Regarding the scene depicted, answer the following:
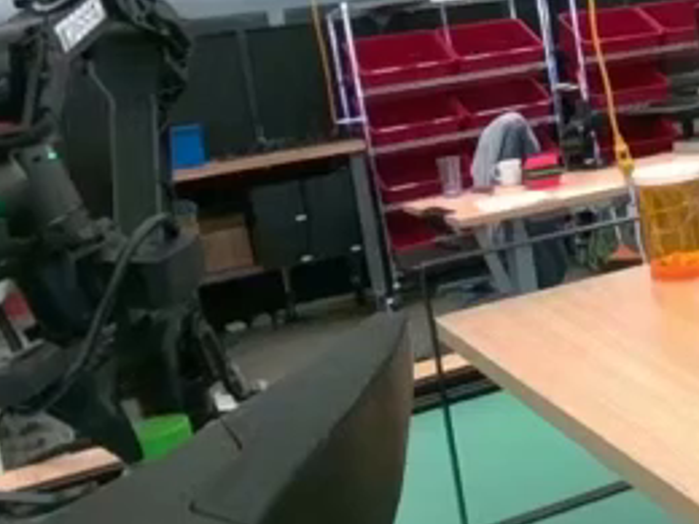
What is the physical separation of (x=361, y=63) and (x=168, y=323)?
389.1 centimetres

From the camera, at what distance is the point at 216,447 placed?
74mm

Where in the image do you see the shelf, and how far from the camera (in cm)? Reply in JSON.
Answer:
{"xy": [455, 87], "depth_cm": 437.6}

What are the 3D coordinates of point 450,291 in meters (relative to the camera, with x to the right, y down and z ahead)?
(0.446, 0.126, 3.770)

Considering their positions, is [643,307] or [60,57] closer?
[643,307]

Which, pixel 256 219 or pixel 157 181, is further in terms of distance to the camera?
pixel 256 219

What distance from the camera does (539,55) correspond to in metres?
4.471

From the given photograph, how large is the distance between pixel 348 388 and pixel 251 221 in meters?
4.087

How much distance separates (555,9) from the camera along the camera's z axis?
4711mm

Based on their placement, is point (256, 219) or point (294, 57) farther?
point (294, 57)

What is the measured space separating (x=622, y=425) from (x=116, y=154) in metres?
0.538

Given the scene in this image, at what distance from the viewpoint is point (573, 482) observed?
592 millimetres

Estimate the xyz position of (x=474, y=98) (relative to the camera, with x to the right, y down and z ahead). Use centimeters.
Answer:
(64.7, -84.4, 439.3)

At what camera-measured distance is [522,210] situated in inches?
101.60

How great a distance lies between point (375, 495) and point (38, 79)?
1.658ft

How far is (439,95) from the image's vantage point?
14.336 ft

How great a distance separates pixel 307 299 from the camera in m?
4.400

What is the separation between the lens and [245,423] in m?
0.077
